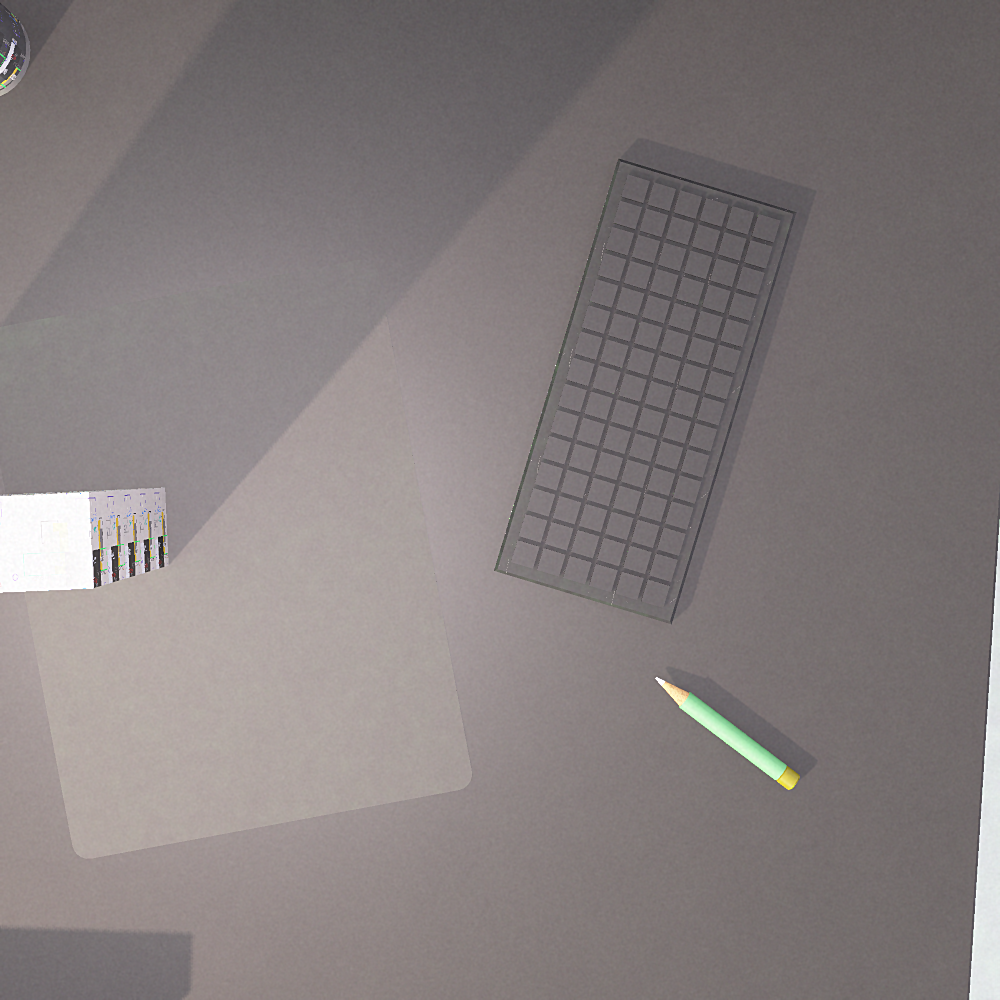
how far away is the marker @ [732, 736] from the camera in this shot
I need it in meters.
~1.66m.
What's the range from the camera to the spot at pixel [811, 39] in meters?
~1.67m.
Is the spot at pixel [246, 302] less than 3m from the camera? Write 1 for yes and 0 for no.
1
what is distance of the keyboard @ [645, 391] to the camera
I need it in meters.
~1.66m.
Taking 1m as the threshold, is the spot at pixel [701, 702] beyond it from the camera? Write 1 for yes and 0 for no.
1
